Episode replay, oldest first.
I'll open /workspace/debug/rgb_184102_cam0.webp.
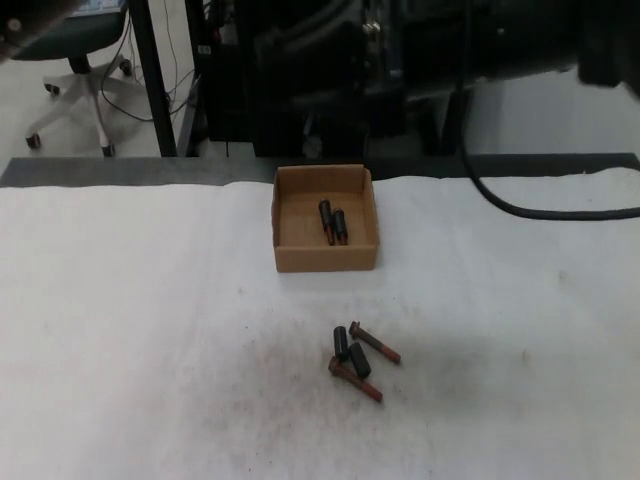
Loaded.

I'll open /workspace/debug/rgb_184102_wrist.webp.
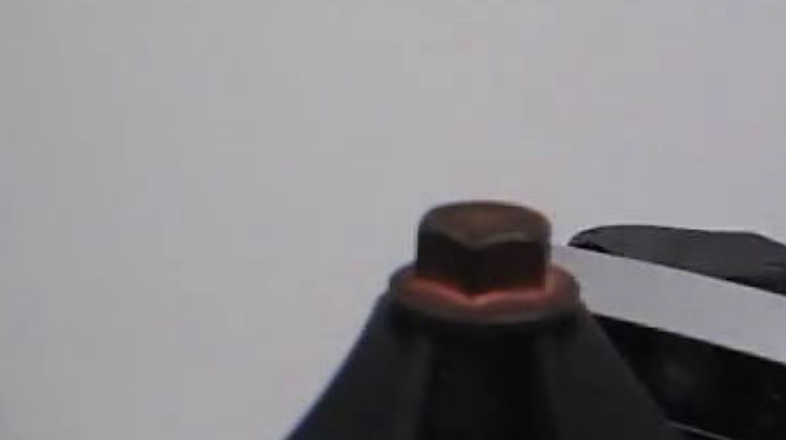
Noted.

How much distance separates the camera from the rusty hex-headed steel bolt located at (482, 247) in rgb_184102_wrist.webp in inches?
Around 4.1 inches.
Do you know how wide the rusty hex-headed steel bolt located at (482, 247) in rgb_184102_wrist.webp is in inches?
Around 0.5 inches.
